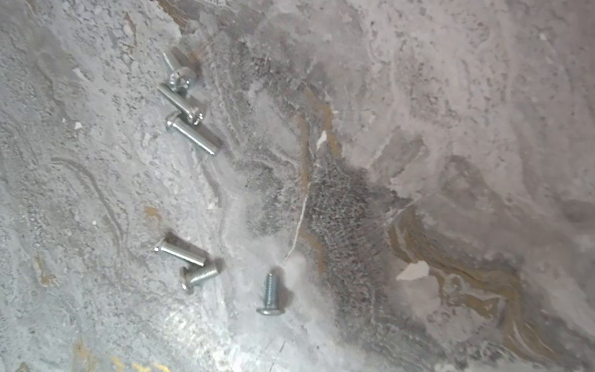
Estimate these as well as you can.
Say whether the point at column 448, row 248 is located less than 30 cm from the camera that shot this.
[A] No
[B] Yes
B
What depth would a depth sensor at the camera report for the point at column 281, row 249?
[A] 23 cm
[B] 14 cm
B
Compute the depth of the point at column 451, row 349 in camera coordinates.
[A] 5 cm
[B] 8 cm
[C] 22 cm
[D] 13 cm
D
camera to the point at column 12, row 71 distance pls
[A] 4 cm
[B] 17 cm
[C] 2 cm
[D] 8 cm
B
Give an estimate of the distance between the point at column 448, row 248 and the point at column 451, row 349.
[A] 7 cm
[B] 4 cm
B
